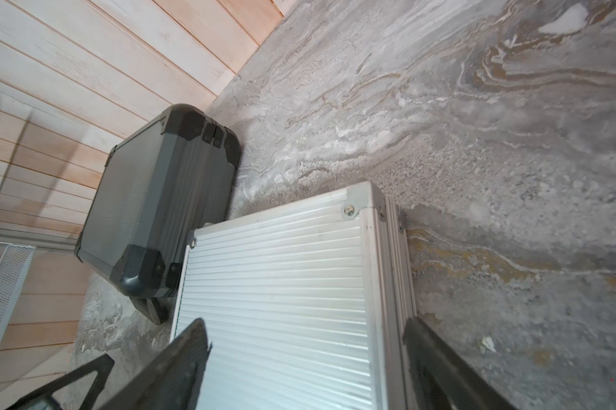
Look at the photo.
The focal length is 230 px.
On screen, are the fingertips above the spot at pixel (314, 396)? yes
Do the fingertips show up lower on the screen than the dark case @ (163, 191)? yes
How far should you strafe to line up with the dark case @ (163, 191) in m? 0.164 metres left
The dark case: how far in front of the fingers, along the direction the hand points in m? approx. 0.172 metres
